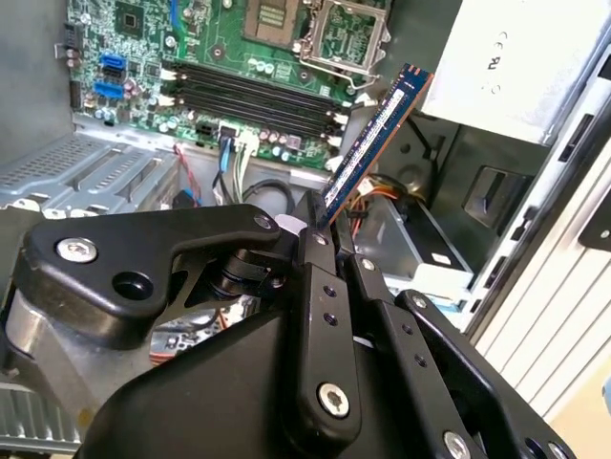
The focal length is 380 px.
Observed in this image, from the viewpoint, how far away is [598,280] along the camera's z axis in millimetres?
496

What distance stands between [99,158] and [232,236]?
0.272 meters

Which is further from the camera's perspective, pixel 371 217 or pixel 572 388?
pixel 572 388

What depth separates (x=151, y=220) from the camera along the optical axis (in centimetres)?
8.9

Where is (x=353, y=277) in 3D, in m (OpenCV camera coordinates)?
(0.015, 0.015, 0.119)

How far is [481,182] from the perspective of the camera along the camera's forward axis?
0.758 feet

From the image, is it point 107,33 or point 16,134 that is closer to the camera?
point 16,134

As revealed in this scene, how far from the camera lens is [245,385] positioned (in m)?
0.067

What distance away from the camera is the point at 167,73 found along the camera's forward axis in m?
0.307

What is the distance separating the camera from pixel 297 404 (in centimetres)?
6.2

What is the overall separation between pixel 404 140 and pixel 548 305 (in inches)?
13.29

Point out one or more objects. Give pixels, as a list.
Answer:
- ram [377,129]

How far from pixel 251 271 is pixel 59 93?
30.7cm

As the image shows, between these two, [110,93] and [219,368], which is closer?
[219,368]

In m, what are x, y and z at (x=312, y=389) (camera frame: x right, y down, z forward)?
(0.001, 0.028, 0.065)

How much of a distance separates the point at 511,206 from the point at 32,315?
0.250 metres

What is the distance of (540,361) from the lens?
22.13 inches

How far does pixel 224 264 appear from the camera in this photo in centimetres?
10.7
